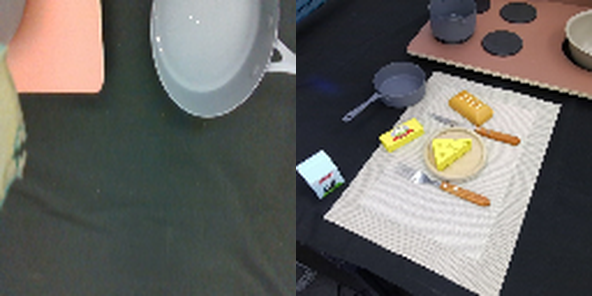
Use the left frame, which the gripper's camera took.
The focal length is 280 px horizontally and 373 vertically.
**Question:** How far into the scene is the salmon-pink slab @ x=58, y=47, counting from the camera in cm?
**Answer:** That's 26.1 cm.

**Question:** What's the distance from my viewpoint to the surface at x=153, y=142 in cm?
**Answer:** About 32.5 cm.

**Question:** Give the depth of the surface at x=15, y=38 relative to the camera. Give it in cm.
**Answer:** Somewhere near 25.9 cm.

**Question:** In terms of distance to the camera, which is greater: the surface at x=276, y=10 or the surface at x=153, y=285?
**Answer:** My answer is the surface at x=153, y=285.

**Question:** How far are the salmon-pink slab @ x=58, y=47 and the surface at x=15, y=38 from each other in cm?
**Answer:** About 4.0 cm, straight-line.

**Question:** Tell me the distance between the camera and the surface at x=209, y=197. Give it in cm.
**Answer:** I'd say 35.0 cm.

**Question:** For the log: distance between the surface at x=179, y=163 and the surface at x=160, y=95 in cm?
**Answer:** Just about 6.6 cm.

